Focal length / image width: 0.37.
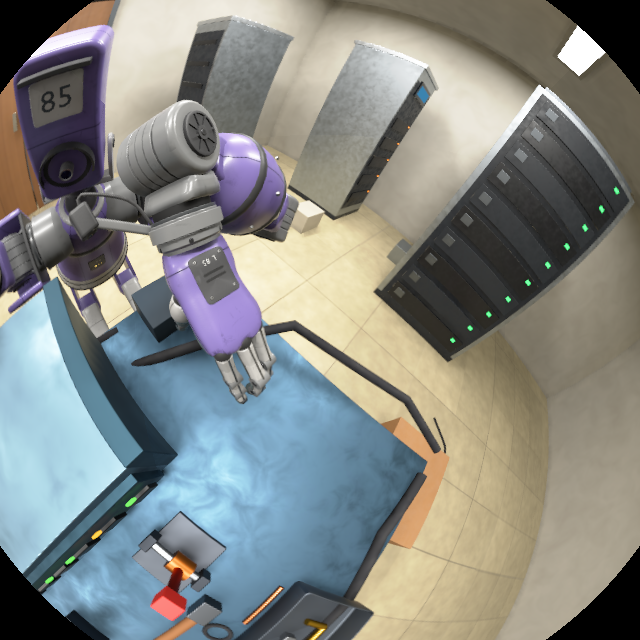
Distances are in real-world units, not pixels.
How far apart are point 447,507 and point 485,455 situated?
2.525 feet

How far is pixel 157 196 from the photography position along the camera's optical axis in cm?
13.7

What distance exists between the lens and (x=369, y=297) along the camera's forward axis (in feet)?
7.025

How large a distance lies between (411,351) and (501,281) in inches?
38.90

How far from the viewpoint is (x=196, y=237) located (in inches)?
5.96

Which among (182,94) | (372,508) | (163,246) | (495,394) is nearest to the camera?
(163,246)

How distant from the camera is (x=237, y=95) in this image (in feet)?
4.647

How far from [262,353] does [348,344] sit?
1.549 metres

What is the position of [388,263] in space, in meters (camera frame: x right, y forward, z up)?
(0.804, 2.638, 0.663)

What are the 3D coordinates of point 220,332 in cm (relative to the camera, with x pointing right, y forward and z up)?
(-7.9, 17.5, -1.0)

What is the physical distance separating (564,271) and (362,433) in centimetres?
190.3

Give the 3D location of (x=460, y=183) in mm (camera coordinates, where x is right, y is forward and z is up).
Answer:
(1893, 2415, 1839)

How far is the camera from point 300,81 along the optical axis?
2519 mm

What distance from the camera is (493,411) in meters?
2.034

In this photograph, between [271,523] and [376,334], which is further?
[376,334]

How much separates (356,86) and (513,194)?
1.881 m

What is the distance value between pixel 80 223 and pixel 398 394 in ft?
1.866

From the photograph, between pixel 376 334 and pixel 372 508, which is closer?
pixel 372 508

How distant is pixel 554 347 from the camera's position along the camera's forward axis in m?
2.547

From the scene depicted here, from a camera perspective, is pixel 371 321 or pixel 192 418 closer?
pixel 192 418

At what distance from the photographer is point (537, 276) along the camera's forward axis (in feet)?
3.953

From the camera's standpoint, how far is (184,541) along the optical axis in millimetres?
214

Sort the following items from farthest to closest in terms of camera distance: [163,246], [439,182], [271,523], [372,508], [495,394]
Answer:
[439,182], [495,394], [372,508], [271,523], [163,246]
